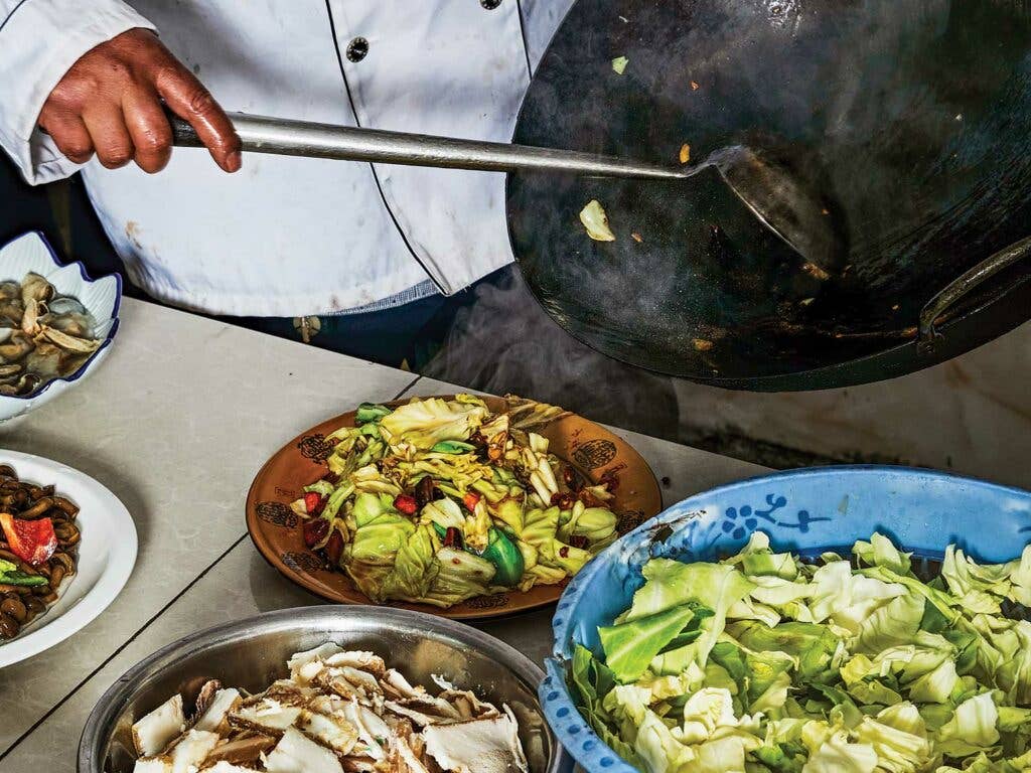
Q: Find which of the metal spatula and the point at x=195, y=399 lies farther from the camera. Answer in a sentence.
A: Between the metal spatula and the point at x=195, y=399, the greater distance from the camera belongs to the point at x=195, y=399.
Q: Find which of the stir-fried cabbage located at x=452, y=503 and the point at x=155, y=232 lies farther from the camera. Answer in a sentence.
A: Between the stir-fried cabbage located at x=452, y=503 and the point at x=155, y=232, the greater distance from the camera belongs to the point at x=155, y=232.
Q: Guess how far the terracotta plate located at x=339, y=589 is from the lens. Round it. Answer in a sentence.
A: The terracotta plate located at x=339, y=589 lies at roughly 99 cm from the camera.
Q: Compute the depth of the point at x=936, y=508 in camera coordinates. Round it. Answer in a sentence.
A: Relative to the camera, the point at x=936, y=508 sits at a depth of 88 cm.
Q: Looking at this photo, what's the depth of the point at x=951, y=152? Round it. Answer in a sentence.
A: The distance from the camera to the point at x=951, y=152 comes out to 96 cm.
